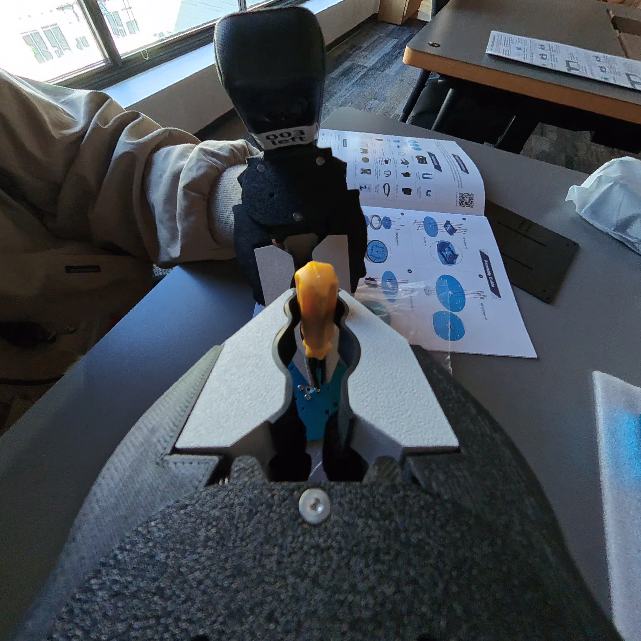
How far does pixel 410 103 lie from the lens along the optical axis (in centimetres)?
118.5

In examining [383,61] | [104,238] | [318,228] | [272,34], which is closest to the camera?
[272,34]

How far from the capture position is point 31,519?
0.591ft

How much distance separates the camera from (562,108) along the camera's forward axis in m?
0.688

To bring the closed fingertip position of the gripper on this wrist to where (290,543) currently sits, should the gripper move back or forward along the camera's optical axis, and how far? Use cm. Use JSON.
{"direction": "back", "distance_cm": 10.7}

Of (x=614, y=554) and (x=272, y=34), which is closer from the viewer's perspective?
(x=272, y=34)

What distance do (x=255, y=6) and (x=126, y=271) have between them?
3.021 meters

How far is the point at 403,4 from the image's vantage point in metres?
3.209

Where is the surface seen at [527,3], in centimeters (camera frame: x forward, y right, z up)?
(106.6, 82.2, 125.5)

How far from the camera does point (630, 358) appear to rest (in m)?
0.274

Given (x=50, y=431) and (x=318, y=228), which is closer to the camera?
(x=318, y=228)

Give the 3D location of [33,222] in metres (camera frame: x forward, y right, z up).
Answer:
(0.313, -0.334, 0.114)

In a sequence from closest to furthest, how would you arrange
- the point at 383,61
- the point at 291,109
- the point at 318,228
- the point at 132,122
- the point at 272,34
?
the point at 272,34
the point at 291,109
the point at 318,228
the point at 132,122
the point at 383,61

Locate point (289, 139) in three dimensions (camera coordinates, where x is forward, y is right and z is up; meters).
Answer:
(0.166, -0.019, 0.112)

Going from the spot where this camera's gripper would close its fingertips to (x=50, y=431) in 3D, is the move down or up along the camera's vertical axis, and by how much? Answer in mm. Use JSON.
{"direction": "down", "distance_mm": 101}

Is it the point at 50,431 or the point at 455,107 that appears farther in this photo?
the point at 455,107

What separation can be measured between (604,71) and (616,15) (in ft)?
2.597

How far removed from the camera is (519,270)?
1.070ft

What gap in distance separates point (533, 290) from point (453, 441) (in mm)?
334

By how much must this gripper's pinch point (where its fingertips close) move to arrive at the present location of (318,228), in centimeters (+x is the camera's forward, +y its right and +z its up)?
(3.3, -0.1, 4.8)

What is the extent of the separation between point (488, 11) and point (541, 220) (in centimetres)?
115.1

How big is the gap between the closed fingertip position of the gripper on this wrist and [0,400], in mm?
366

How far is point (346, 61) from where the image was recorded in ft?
8.748

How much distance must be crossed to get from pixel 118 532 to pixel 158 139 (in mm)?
383

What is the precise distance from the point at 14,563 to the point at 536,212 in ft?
2.066

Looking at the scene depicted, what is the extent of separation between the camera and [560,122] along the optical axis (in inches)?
28.11

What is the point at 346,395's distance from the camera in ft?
0.250
